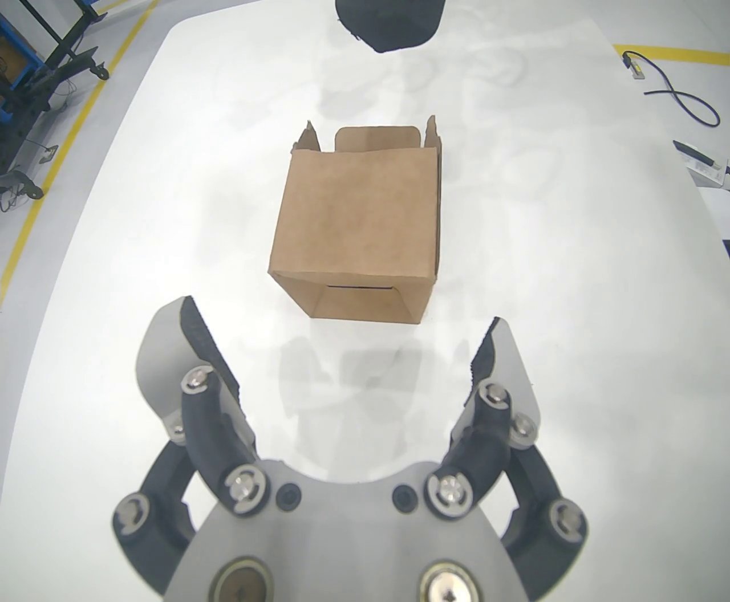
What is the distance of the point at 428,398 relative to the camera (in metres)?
0.17

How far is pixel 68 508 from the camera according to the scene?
17.5 cm

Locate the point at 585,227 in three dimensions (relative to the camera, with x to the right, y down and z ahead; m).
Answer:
(0.180, -0.060, 0.199)

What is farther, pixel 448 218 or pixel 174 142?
pixel 174 142

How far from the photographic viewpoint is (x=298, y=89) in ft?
0.96

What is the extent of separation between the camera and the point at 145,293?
233 millimetres

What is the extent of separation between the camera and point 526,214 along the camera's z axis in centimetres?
20.9

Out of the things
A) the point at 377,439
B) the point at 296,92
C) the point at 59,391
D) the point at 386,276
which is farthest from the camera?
the point at 296,92

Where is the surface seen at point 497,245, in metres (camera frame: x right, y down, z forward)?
(0.112, -0.045, 0.203)

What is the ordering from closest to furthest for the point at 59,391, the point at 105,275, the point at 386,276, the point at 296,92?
the point at 386,276 < the point at 59,391 < the point at 105,275 < the point at 296,92

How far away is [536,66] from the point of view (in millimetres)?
264

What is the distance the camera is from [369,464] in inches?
6.46

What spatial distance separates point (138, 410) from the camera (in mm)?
196

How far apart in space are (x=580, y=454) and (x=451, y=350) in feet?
0.31

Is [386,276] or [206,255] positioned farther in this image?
[206,255]

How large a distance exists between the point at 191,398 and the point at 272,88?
14.15 inches

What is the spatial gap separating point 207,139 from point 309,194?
0.23 m

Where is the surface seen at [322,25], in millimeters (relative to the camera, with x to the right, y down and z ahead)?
(-34, -361, 330)

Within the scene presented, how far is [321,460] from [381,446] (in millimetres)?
38

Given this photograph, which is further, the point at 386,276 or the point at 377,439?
the point at 377,439

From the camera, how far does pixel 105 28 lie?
2.01 m

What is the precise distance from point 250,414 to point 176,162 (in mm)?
276

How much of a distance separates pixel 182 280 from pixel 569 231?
314mm
